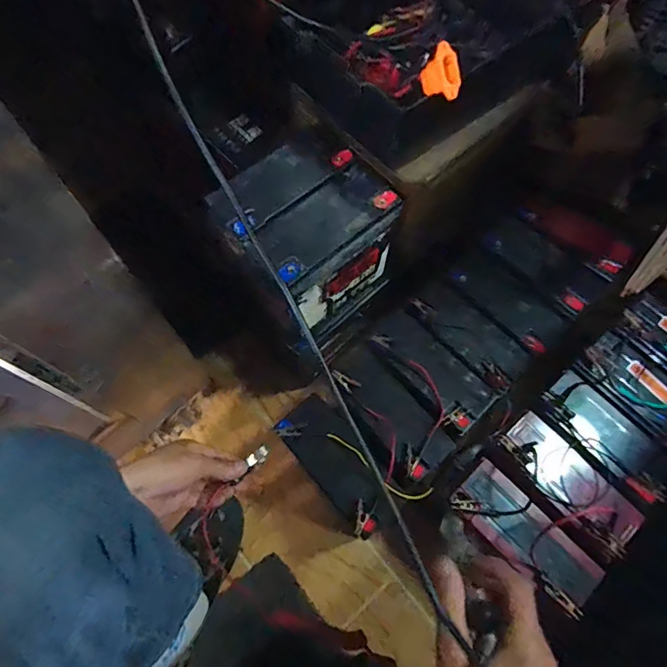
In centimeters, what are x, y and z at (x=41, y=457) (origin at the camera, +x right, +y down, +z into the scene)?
(-15.7, 6.6, 25.1)

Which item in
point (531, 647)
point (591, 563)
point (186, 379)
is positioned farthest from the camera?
point (186, 379)

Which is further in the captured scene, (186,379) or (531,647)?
(186,379)

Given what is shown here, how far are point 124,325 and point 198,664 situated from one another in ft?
1.64

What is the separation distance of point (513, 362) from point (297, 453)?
0.31 metres

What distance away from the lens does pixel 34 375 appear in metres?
0.45

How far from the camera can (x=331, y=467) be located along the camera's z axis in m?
0.60

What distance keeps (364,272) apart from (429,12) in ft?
1.15

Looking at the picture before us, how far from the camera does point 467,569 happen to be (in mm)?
374

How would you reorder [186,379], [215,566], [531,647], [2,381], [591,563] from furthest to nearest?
[186,379]
[215,566]
[591,563]
[2,381]
[531,647]

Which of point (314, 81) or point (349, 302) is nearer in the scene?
point (314, 81)

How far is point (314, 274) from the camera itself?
0.51 meters

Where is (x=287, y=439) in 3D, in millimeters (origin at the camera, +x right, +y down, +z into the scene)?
(-60, 138, 607)

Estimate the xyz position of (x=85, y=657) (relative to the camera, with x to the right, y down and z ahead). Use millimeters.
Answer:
(-141, 184, 265)

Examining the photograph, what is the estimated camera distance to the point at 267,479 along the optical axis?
2.412 ft

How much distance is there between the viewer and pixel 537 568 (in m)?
0.53

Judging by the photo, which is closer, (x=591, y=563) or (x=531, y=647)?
(x=531, y=647)

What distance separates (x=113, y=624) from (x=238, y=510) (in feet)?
1.31

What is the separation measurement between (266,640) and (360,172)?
0.64 meters

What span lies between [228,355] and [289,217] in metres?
0.37

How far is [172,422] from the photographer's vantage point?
0.77 metres

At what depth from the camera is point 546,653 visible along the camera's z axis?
330 millimetres

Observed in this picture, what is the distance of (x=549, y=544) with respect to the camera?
1.743ft
